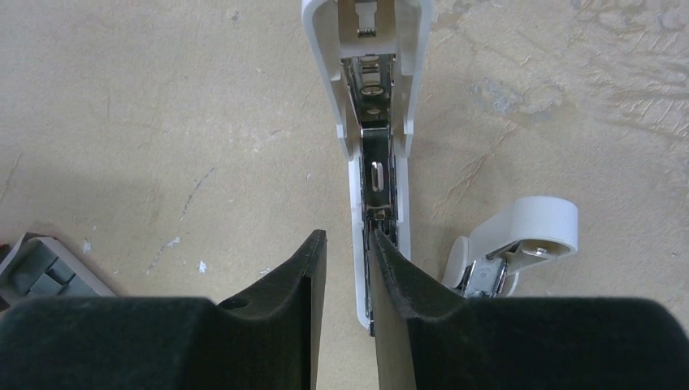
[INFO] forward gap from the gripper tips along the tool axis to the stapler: 0.5 cm
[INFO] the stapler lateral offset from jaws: 0.5 cm to the right
